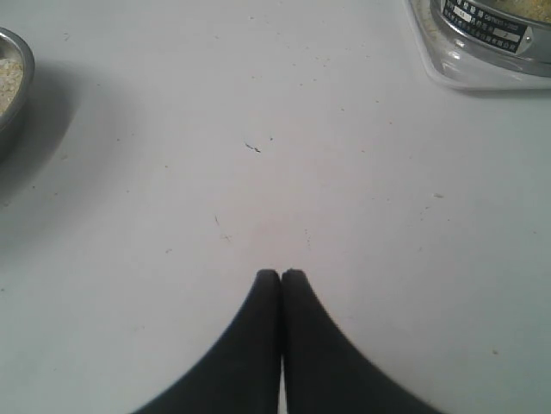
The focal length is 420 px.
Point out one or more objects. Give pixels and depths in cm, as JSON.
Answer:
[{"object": "sieve", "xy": [492, 27], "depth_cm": 34.8}]

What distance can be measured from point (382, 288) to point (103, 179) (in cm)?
20.2

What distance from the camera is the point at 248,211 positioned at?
0.277 metres

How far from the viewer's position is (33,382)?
0.697 feet

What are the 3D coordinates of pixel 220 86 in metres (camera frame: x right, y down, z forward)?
(-0.047, -0.089, 0.373)

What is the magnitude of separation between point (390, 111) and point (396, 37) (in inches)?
4.51

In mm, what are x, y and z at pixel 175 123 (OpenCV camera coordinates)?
(-80, -51, 341)

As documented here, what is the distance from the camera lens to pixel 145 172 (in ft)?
1.003

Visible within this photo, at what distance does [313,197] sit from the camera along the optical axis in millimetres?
283

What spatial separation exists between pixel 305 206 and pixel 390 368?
0.109 meters

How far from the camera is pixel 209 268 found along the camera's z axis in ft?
0.819

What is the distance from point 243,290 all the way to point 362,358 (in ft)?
0.560

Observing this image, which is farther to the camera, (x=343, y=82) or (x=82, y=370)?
(x=343, y=82)

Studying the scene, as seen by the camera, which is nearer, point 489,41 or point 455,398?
point 455,398

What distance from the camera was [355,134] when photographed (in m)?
0.325

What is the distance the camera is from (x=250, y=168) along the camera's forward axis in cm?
30.4

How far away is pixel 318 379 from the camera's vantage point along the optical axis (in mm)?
68

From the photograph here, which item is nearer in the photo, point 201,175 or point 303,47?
point 201,175
